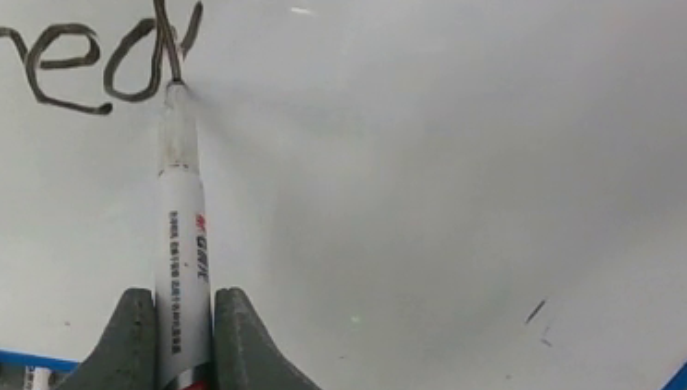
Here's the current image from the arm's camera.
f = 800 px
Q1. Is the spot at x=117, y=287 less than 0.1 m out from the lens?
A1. no

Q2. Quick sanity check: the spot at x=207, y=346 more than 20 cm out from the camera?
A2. no

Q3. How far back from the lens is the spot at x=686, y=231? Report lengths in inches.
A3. about 8.2 in

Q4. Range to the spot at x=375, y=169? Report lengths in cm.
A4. about 19.4 cm

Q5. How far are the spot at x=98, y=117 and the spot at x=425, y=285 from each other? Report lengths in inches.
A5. about 3.9 in

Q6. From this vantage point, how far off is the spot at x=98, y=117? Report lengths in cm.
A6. about 18.2 cm

